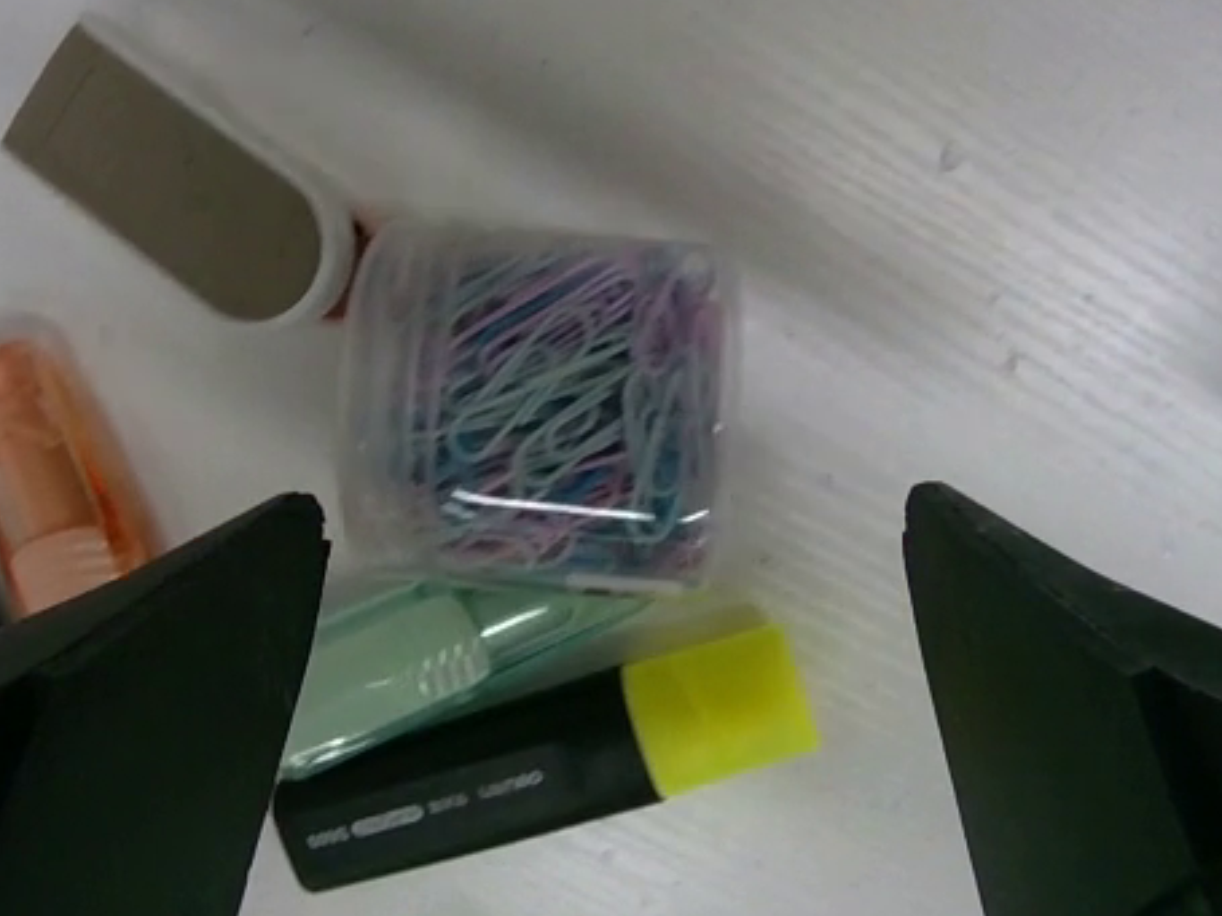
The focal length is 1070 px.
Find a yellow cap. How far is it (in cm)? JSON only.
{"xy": [718, 707], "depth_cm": 19.6}
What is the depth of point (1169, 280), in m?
0.203
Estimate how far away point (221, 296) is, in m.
0.162
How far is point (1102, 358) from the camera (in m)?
0.205
